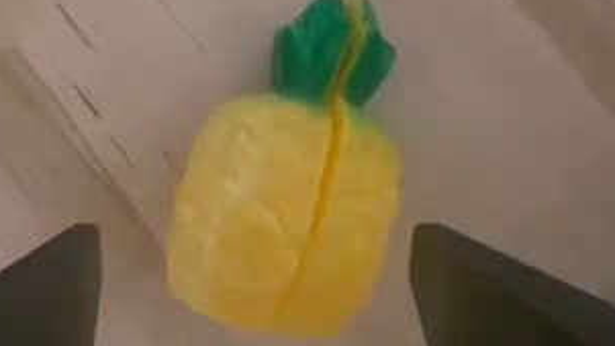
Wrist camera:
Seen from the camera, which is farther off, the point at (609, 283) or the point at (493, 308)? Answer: the point at (609, 283)
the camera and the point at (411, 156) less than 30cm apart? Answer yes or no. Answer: yes
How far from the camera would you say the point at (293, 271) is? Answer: approx. 13.3cm
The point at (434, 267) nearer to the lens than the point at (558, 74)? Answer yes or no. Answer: yes
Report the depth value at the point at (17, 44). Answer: approx. 16.7cm
